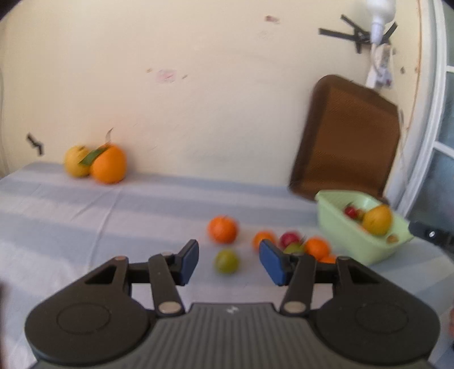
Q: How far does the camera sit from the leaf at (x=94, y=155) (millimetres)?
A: Looks like 338 millimetres.
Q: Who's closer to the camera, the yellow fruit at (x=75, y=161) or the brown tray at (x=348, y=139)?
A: That's the yellow fruit.
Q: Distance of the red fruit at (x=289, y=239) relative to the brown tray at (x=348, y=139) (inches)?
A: Straight line: 14.4 inches.
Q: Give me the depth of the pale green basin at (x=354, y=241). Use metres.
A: About 0.267 metres.
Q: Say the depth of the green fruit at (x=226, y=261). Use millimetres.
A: 221 millimetres from the camera.
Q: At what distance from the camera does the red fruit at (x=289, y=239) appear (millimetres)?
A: 275 millimetres from the camera.
